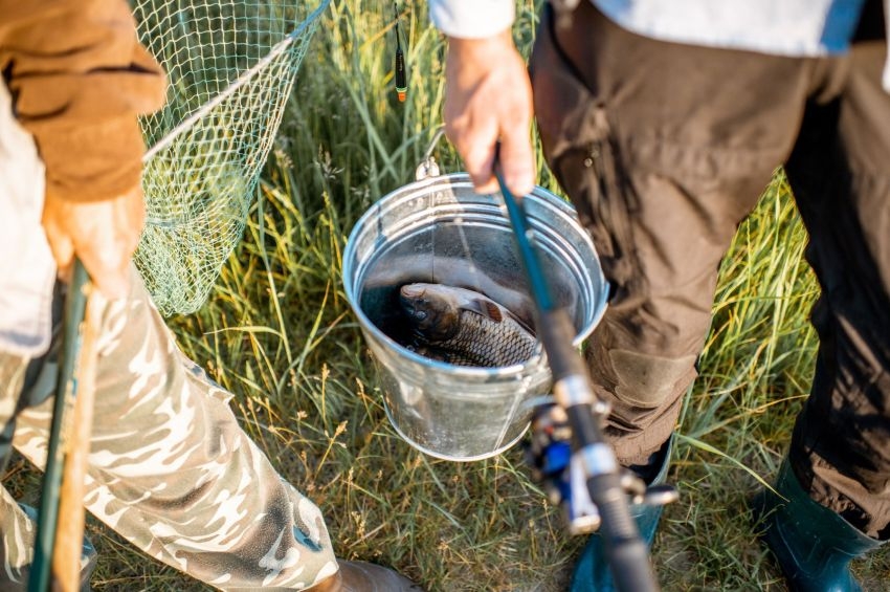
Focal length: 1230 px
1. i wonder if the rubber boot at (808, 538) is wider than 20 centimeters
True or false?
false
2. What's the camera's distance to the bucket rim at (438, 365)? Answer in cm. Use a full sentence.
Seen from the camera, the bucket rim at (438, 365) lies at a depth of 124.5 centimeters.
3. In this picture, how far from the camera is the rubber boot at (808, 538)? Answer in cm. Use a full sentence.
Relative to the camera, the rubber boot at (808, 538) sits at a depth of 153.1 centimeters.
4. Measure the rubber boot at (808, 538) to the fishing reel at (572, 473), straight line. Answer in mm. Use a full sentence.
Measured in 3D, the distance from the rubber boot at (808, 538) to the fishing reel at (572, 473) is 677 millimeters.
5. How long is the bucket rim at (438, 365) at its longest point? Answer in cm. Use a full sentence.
Along its longest axis, the bucket rim at (438, 365) measures 28.1 centimeters.
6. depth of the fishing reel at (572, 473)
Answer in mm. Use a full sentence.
The depth of the fishing reel at (572, 473) is 976 millimeters.
